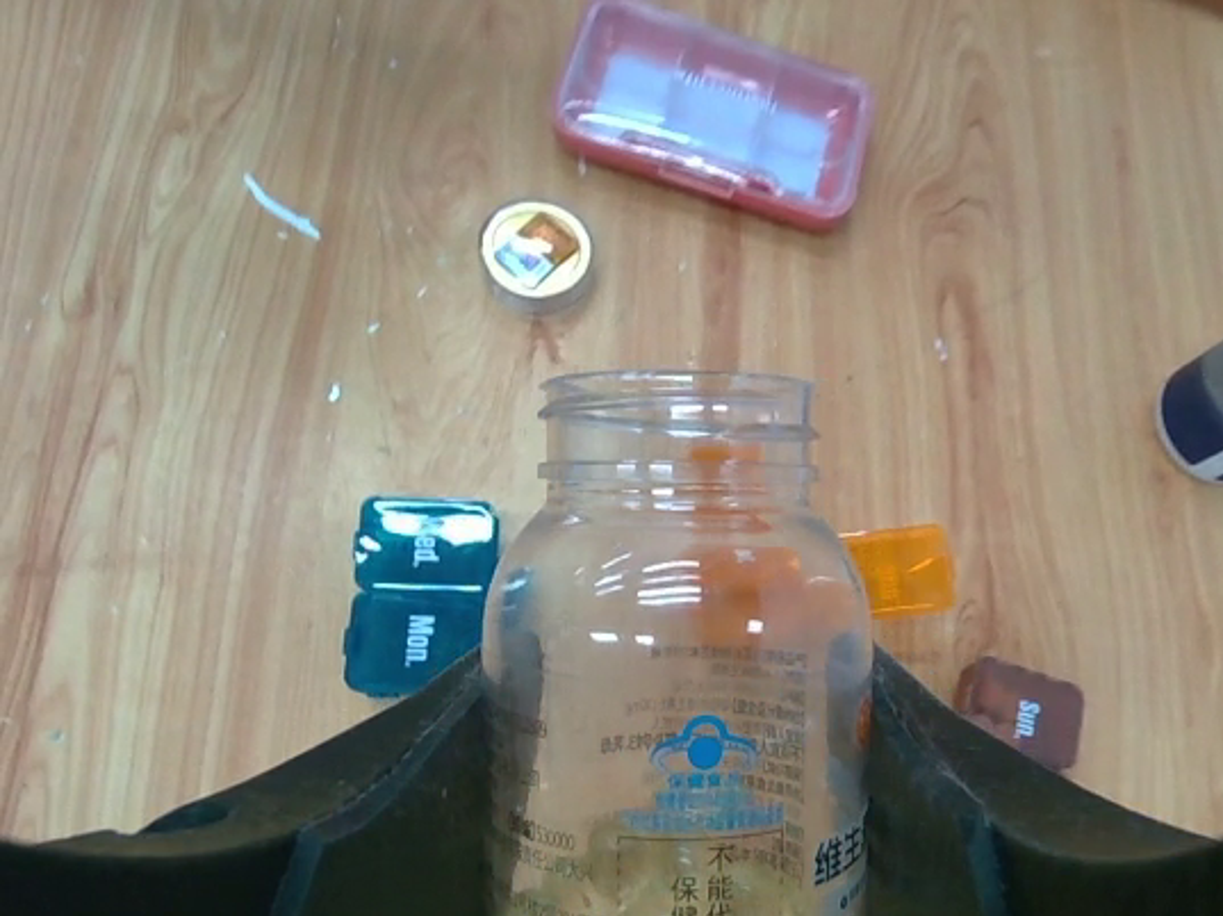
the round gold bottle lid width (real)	3.7 centimeters.
